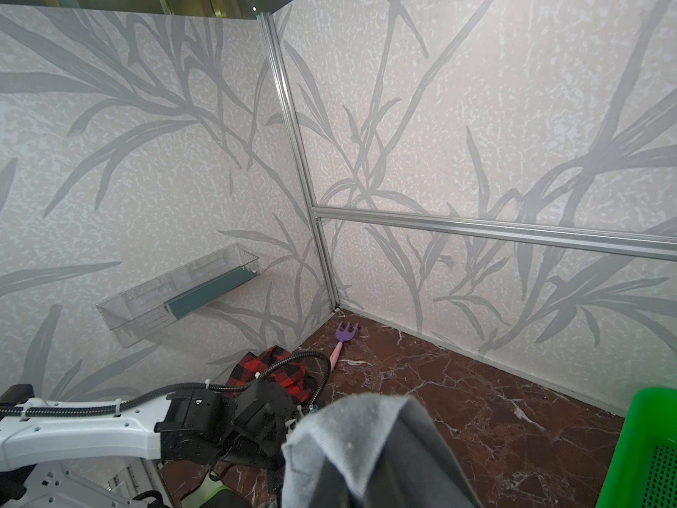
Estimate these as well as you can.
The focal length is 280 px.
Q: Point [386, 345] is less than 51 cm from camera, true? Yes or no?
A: No.
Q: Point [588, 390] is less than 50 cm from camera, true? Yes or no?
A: No.
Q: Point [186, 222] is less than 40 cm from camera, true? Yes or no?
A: No.
